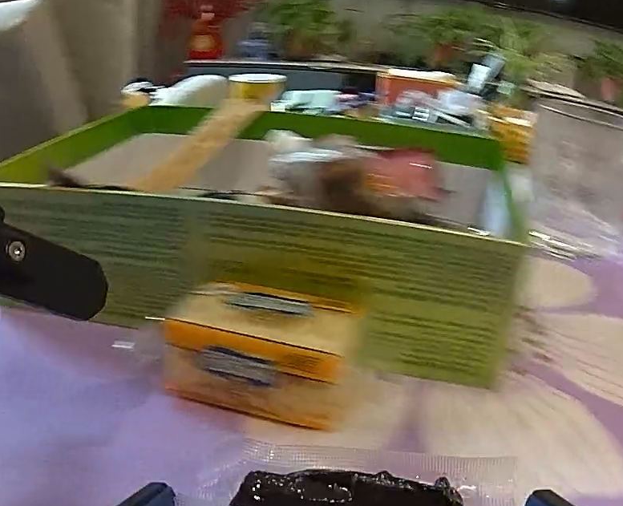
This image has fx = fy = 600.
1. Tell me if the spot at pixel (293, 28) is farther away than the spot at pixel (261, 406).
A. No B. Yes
B. Yes
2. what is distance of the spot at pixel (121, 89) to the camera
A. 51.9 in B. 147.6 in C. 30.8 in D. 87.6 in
C. 30.8 in
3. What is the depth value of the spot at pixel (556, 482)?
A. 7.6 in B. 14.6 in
A. 7.6 in
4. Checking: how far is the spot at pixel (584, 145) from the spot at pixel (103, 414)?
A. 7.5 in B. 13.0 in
B. 13.0 in
